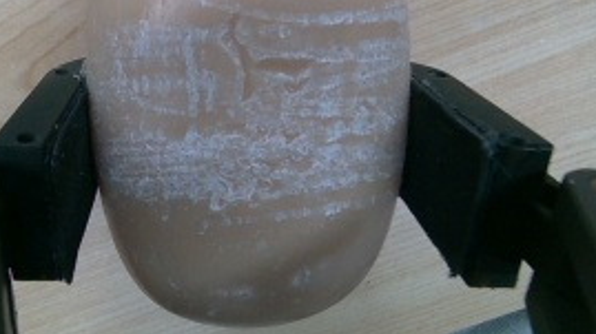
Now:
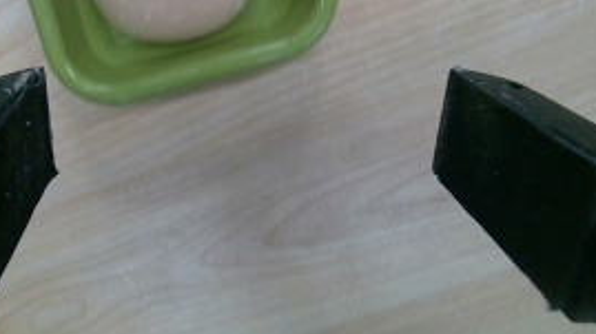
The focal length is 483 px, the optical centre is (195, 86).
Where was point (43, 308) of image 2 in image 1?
out of view
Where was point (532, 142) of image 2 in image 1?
on the gripper
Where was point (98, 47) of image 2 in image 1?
out of view
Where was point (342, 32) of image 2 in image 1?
out of view
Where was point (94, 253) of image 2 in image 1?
out of view
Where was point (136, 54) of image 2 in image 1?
out of view
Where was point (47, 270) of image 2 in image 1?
out of view
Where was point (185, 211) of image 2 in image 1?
out of view
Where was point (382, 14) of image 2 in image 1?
out of view
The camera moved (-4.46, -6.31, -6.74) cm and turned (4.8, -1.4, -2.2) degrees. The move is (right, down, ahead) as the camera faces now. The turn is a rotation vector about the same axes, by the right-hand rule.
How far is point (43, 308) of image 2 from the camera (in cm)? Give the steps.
Same point in image 1: out of view, so can't triangulate
Depth by eye ≈ 20.2 cm
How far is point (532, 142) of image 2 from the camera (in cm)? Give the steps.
Same point in image 1: it moves with the camera, so can't triangulate
Depth by eye ≈ 7.7 cm
